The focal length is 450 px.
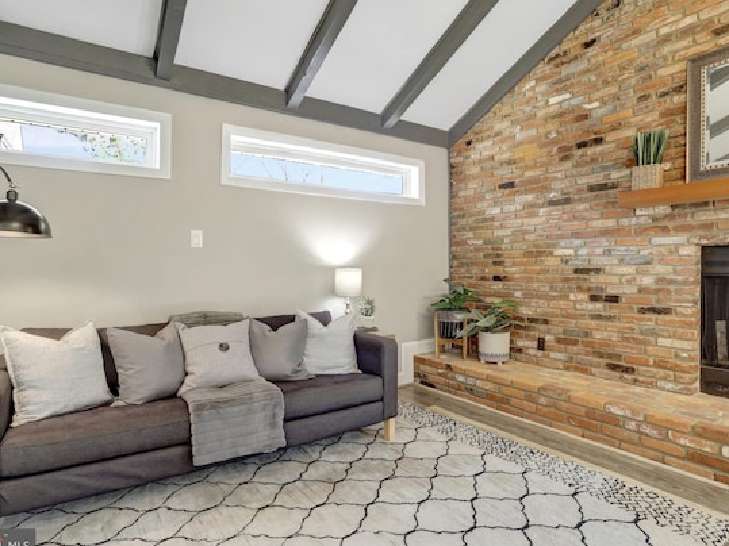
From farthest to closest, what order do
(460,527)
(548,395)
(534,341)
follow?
(534,341), (548,395), (460,527)

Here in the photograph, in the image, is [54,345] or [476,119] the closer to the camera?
[54,345]

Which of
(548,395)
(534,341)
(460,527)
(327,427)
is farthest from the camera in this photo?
(534,341)

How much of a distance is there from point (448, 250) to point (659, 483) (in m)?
2.83

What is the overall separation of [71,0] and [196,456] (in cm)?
260

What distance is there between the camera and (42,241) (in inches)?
109

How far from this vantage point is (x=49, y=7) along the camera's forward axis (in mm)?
2601

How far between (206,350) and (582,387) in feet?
8.34

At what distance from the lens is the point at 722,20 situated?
2774 millimetres

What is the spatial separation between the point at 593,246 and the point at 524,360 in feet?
3.80

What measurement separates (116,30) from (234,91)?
81 centimetres

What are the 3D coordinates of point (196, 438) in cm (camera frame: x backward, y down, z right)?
(-225, 82, -82)

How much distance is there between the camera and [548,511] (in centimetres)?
208

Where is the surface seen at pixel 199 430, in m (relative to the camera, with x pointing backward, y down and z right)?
(-2.26, 0.78, -0.81)

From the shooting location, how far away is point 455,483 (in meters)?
2.35

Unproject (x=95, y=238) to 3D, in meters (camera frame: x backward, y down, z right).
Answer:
(-2.91, -0.22, -1.71)

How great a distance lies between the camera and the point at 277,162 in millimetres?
3763

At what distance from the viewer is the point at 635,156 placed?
3.15 metres

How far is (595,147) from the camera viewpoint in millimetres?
3459

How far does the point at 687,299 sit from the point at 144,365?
3384 mm

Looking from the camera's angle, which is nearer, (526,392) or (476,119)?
(526,392)

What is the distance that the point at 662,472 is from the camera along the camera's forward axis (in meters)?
2.46
